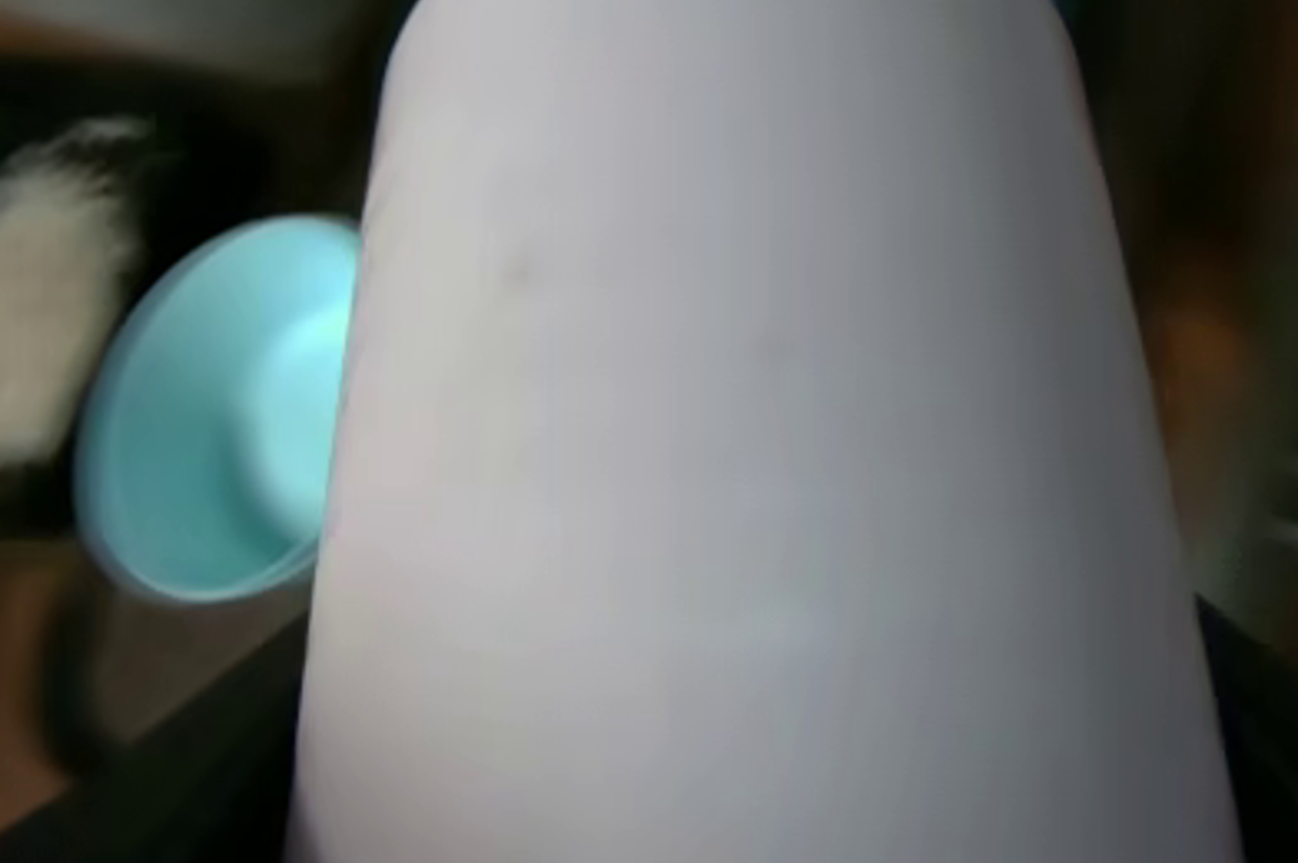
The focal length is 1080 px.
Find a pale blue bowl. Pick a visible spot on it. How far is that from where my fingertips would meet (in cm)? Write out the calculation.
Where the fingertips would meet: at (727, 677), depth: about 9.5 cm
Pale blue bowl: at (204, 446), depth: about 36.8 cm
Ahead = object depth - fingertip depth = 36.8 - 9.5 = 27.3 cm
Right of the fingertips: about -18.0 cm
Down from the fingertips: about 2.2 cm
Distance = sqrt(ahead^2 + right^2 + down^2) = sqrt(27.3^2 + (-18.0)^2 + 2.2^2) = 32.8 cm
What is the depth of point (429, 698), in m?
0.065
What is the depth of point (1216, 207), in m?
0.288
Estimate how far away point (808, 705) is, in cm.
6.0
